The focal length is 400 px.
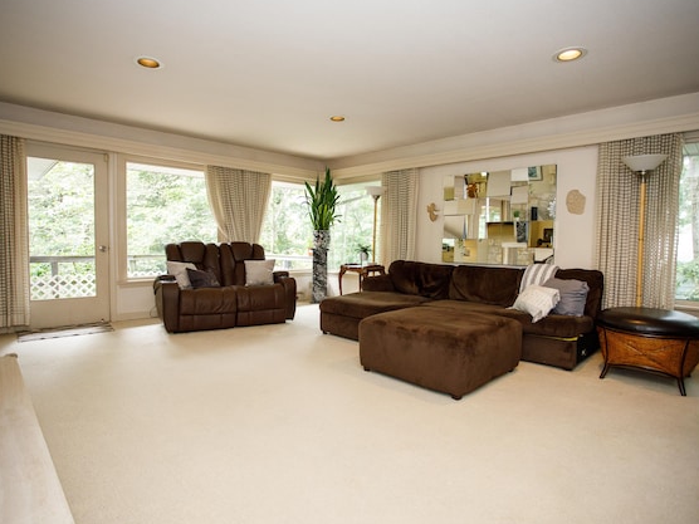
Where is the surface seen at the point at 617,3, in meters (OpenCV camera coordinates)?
(1.49, -1.44, 2.21)

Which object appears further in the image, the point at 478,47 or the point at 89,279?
the point at 89,279

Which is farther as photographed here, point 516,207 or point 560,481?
point 516,207

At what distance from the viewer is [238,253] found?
5525mm

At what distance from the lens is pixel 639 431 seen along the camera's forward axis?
2300mm

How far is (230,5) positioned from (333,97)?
1576 millimetres

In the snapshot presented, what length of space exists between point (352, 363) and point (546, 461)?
180 cm

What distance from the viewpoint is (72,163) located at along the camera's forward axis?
4840 mm

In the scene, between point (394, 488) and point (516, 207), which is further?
point (516, 207)

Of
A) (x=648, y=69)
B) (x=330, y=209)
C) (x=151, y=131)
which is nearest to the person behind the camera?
(x=648, y=69)

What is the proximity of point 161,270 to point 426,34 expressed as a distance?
15.6ft

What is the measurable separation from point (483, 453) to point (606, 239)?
2988 mm

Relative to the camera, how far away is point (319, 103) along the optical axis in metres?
4.03

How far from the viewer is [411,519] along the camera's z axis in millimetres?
1556

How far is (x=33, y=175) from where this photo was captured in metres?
4.66

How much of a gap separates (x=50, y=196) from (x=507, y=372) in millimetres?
5266

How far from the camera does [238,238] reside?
6.11m

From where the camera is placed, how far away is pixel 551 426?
235 cm

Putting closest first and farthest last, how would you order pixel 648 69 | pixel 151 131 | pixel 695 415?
pixel 695 415, pixel 648 69, pixel 151 131

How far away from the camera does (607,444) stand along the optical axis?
2.15m

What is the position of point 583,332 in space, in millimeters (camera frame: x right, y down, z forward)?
(2010, 603, 3408)

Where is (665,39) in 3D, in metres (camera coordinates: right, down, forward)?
(2.06, -1.45, 2.60)

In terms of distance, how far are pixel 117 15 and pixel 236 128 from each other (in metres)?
2.58
